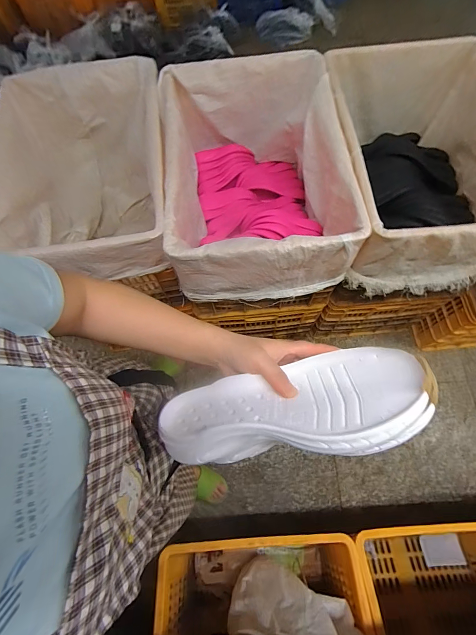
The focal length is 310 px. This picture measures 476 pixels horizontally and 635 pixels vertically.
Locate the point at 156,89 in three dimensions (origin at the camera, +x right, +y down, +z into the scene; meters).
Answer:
(-0.251, -0.700, 0.951)

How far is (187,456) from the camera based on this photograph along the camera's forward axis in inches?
13.36

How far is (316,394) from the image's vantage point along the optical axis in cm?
32.0

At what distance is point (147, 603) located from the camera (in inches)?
35.52

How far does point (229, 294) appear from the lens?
2.903 feet

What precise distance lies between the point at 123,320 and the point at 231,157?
0.980 metres

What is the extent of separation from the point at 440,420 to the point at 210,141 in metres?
1.432

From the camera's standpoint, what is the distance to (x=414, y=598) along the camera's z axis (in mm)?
970

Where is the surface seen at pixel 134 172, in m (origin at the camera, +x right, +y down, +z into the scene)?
(-0.384, -0.538, 1.145)

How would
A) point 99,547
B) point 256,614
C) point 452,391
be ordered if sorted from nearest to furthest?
1. point 99,547
2. point 256,614
3. point 452,391

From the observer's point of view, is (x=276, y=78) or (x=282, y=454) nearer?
(x=276, y=78)

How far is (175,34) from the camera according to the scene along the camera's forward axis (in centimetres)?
214.4

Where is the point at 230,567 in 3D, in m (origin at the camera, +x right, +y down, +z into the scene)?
(-0.023, 0.733, 0.910)

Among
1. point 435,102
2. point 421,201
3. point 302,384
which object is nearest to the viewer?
point 302,384

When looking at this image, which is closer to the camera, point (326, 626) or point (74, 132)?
point (326, 626)

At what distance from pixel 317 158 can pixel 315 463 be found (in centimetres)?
109.2

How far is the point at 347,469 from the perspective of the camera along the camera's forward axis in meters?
1.223

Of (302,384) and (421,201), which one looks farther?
(421,201)

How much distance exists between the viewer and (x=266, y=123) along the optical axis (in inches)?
42.83

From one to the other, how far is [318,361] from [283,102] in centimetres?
100.2

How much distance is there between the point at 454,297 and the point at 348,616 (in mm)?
959

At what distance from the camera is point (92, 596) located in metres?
0.224

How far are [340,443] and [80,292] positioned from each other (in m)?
0.325
